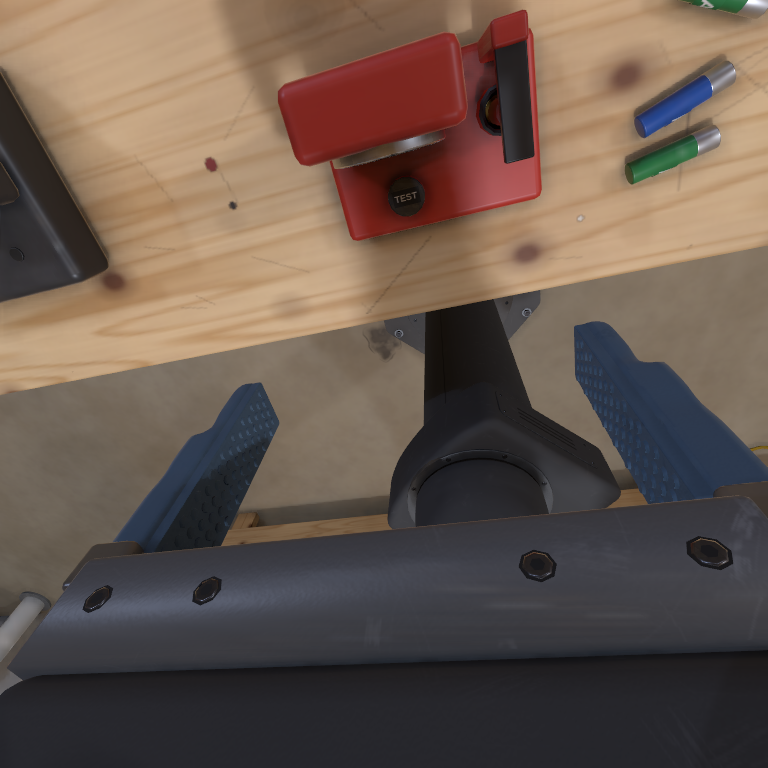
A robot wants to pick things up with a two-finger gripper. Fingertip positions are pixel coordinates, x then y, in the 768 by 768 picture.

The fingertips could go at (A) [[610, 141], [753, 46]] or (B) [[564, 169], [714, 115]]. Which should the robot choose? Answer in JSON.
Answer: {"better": "A", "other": "slips"}

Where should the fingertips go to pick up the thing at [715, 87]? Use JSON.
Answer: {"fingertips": [[602, 135], [762, 64]]}

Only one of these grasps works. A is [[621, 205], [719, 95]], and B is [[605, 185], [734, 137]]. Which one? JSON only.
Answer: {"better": "B", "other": "slips"}

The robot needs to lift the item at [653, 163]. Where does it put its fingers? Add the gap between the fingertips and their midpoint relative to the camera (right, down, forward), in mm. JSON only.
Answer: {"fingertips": [[606, 176], [732, 129]], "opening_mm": 72, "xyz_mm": [178, -145, 269]}

